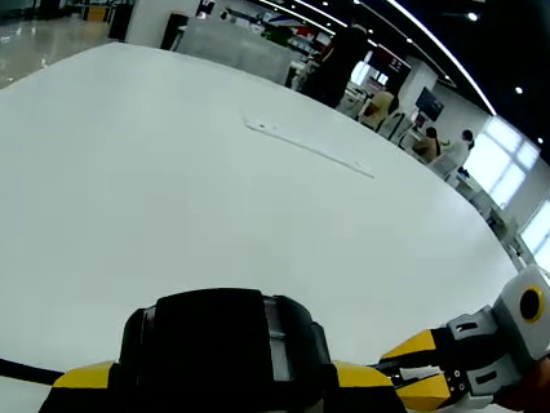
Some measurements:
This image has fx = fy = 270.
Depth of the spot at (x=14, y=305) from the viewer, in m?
0.10 m
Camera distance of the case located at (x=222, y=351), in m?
0.07 m
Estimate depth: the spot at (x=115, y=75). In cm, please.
41 cm
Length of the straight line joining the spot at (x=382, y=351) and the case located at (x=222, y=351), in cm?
19 cm
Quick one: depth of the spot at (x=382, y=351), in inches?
8 in
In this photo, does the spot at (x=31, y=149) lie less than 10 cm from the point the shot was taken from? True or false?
false
